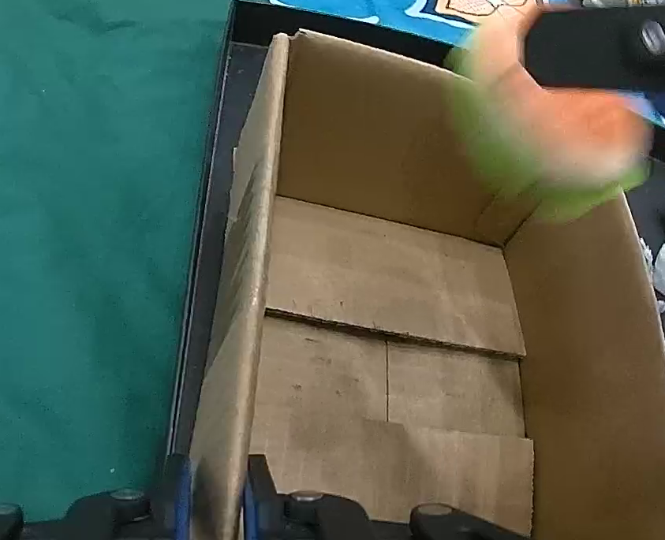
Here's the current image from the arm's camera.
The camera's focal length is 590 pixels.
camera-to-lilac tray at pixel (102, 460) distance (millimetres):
No lilac tray in this image
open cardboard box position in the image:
(582, 347)
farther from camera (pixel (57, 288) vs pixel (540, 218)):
pixel (540, 218)
